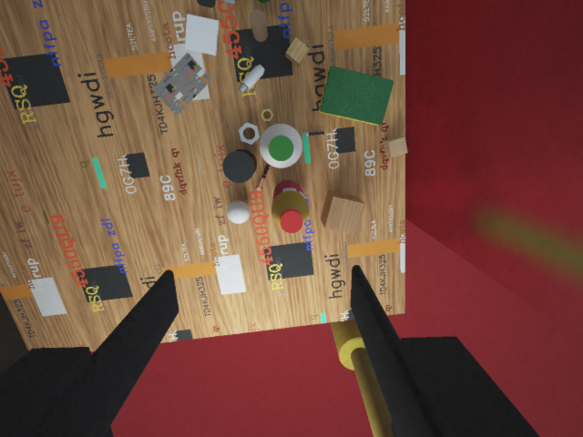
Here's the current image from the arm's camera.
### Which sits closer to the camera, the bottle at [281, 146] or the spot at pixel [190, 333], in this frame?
bottle at [281, 146]

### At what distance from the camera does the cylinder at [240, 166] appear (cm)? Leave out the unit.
46.8

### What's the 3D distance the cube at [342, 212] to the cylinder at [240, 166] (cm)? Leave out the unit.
18.9

